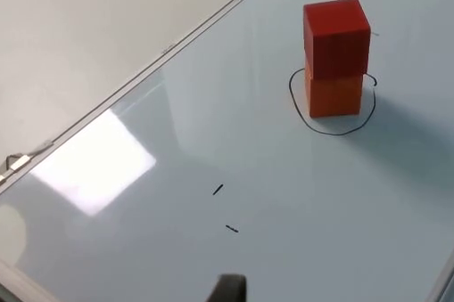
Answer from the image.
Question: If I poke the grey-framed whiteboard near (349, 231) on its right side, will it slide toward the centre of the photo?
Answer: yes

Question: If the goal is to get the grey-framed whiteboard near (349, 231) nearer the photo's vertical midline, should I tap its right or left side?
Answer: right

